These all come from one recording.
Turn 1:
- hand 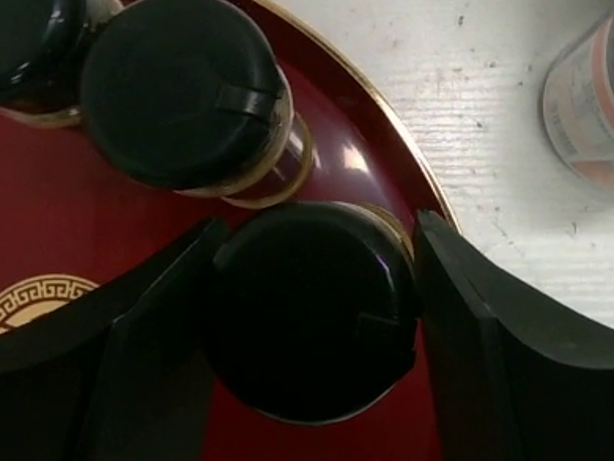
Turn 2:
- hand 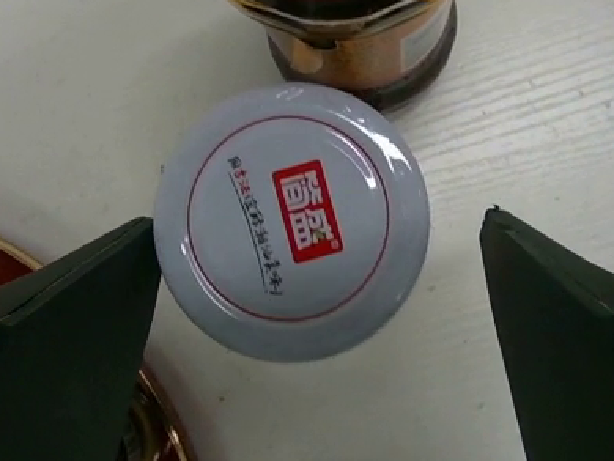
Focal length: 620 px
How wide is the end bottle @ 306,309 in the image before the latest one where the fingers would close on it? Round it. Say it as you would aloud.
Four centimetres.
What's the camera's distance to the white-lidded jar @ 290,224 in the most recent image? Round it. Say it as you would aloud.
Thirteen centimetres.
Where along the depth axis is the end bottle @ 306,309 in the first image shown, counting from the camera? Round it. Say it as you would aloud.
Eleven centimetres.
